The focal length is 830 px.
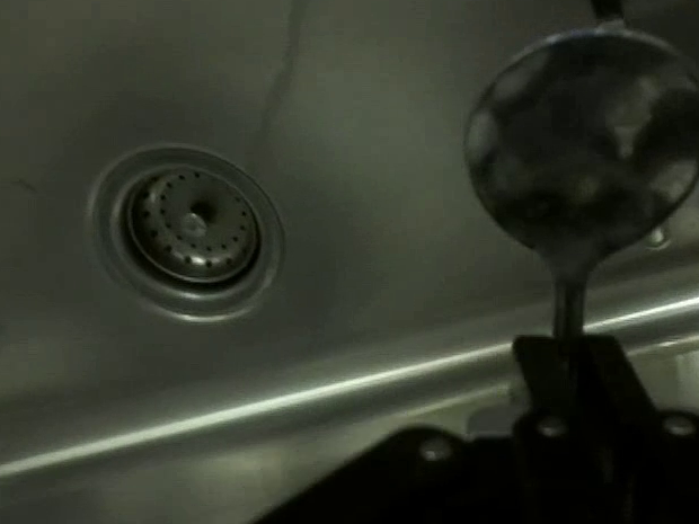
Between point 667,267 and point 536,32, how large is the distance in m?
0.150

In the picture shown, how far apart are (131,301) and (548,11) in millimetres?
299

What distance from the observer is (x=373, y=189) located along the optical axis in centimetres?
46.2

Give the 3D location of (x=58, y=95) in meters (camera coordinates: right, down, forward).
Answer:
(-0.152, -0.087, 0.454)

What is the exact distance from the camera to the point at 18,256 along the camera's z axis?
1.683 ft

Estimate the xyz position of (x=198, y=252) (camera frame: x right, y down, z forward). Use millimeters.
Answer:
(-88, -5, 501)

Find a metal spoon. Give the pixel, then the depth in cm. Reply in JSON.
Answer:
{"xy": [587, 141], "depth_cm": 15.4}

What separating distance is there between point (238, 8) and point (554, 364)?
31.7 centimetres

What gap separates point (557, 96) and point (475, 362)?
0.343m

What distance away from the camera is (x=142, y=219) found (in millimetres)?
492

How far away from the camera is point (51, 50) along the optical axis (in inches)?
17.36

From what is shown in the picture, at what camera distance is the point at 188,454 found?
1.778 ft

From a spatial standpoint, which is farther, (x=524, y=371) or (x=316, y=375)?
(x=316, y=375)

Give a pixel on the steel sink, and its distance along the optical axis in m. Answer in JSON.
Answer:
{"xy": [386, 231], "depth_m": 0.474}

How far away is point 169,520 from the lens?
51.2 cm

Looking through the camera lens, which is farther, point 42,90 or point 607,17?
point 42,90

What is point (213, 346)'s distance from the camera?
53.2 centimetres

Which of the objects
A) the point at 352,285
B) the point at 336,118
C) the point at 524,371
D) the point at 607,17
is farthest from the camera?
the point at 352,285

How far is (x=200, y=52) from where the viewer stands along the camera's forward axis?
43.2cm
